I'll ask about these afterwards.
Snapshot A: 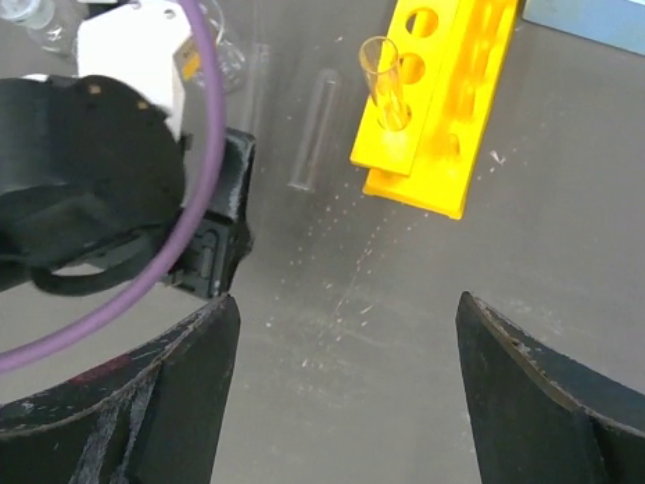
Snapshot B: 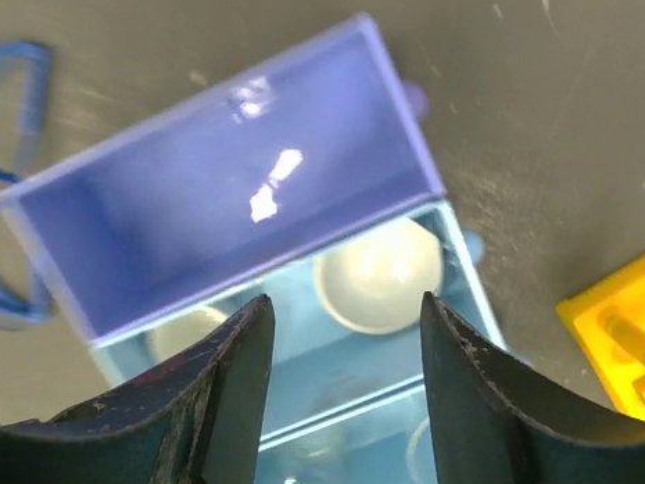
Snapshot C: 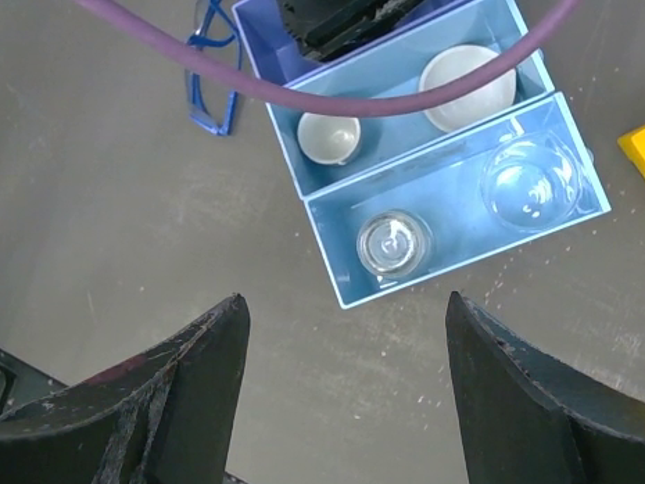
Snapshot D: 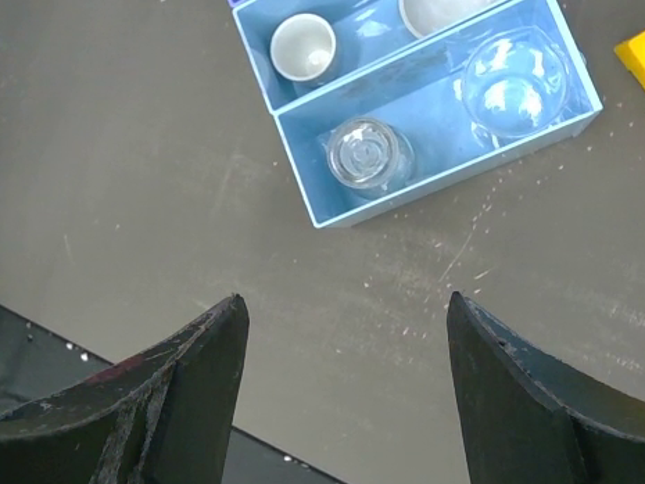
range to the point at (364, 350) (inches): 15
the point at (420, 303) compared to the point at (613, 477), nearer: point at (613, 477)
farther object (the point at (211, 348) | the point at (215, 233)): point at (215, 233)
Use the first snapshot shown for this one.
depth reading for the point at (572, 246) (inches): 16
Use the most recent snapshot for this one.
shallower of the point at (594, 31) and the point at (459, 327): point at (459, 327)
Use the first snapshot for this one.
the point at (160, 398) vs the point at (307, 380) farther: point at (307, 380)
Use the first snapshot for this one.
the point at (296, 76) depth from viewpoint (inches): 18
